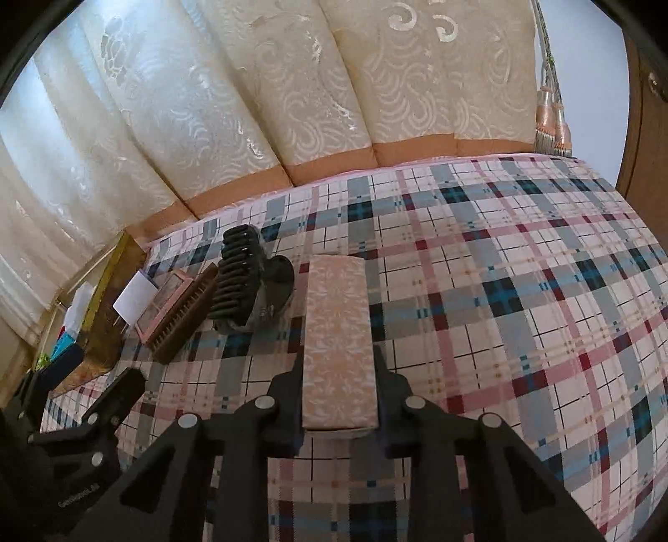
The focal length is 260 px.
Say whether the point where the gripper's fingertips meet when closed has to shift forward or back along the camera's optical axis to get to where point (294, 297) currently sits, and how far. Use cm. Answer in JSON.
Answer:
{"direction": "forward", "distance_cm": 4.2}

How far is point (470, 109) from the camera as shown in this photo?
0.187 meters

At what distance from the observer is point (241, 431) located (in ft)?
0.194

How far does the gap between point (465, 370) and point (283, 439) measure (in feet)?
0.308

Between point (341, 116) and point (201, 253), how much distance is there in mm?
200

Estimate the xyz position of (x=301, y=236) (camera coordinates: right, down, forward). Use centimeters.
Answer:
(-3.0, -4.2, 21.2)

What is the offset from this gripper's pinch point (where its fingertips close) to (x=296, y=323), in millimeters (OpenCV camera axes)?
(-26, -14, 28)

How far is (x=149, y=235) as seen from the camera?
31.7 cm

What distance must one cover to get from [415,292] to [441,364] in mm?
47

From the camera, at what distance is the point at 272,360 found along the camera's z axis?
0.476ft

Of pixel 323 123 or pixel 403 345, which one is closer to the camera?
pixel 403 345

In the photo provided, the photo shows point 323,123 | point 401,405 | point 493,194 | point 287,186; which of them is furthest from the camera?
point 287,186

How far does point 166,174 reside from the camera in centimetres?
24.7

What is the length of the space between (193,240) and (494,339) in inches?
11.94

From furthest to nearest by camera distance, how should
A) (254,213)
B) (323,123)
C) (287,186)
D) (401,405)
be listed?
(287,186)
(254,213)
(323,123)
(401,405)

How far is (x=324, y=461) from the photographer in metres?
0.102

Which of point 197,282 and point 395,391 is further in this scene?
point 197,282

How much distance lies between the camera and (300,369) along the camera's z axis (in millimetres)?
87

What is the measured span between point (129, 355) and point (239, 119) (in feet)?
0.846

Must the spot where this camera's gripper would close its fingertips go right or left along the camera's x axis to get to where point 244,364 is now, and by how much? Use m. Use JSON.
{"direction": "left", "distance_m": 0.059}

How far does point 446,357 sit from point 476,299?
0.041 metres

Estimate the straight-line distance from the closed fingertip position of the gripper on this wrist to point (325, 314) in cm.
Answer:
4.4

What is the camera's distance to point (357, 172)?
247 millimetres

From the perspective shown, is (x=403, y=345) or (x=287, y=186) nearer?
(x=403, y=345)

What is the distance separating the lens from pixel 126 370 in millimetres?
104

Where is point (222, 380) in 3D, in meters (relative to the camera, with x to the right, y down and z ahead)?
(-0.072, 0.059, 0.143)

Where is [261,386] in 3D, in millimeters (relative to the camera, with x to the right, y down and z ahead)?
(-44, 58, 136)
